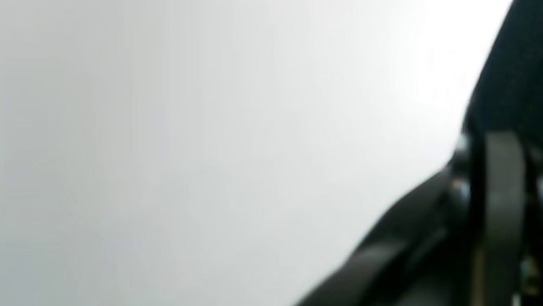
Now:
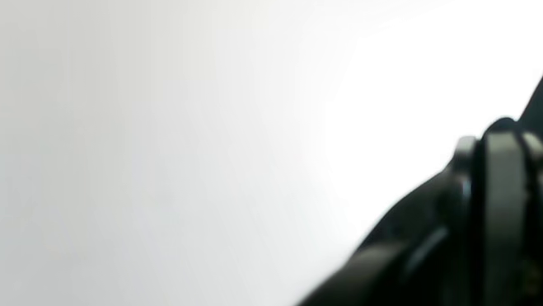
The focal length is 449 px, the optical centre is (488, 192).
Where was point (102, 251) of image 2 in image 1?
out of view
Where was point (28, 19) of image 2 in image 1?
out of view
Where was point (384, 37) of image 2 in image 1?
out of view
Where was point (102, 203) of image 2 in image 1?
out of view
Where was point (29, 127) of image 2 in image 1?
out of view
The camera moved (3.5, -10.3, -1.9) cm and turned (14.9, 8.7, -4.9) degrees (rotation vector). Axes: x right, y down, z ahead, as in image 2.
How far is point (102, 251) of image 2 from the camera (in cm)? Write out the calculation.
In image 1: out of view, so can't triangulate
Depth ~ 14.5 cm
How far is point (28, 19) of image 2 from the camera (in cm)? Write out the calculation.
In image 1: out of view, so can't triangulate
Depth ~ 16.2 cm
